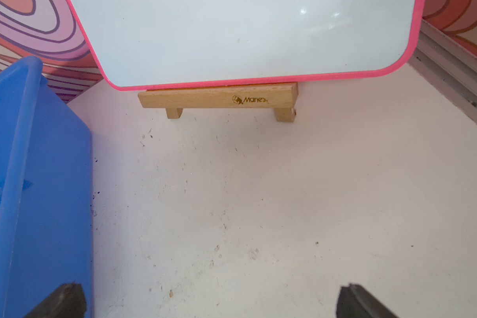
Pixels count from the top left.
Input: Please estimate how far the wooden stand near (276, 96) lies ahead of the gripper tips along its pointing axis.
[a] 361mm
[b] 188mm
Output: [b]
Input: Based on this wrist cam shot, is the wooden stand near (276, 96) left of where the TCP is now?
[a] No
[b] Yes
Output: [a]
